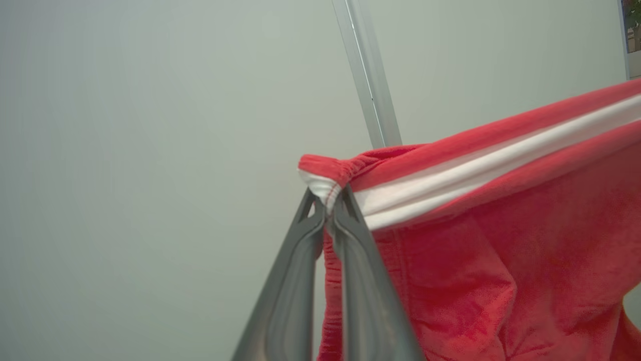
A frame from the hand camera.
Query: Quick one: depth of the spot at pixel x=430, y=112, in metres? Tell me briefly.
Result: From the lens, the spot at pixel x=430, y=112 is about 0.571 metres away.
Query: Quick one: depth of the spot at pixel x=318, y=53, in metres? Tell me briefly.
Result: From the lens, the spot at pixel x=318, y=53 is about 0.512 metres away.
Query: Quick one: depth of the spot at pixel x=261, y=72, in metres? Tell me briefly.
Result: From the lens, the spot at pixel x=261, y=72 is about 0.487 metres away.
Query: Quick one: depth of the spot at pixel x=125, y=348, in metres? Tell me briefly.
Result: From the lens, the spot at pixel x=125, y=348 is about 0.459 metres away.
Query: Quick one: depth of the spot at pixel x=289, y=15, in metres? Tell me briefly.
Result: From the lens, the spot at pixel x=289, y=15 is about 0.494 metres away.
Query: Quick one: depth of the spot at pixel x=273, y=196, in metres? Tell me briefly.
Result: From the lens, the spot at pixel x=273, y=196 is about 0.507 metres away.
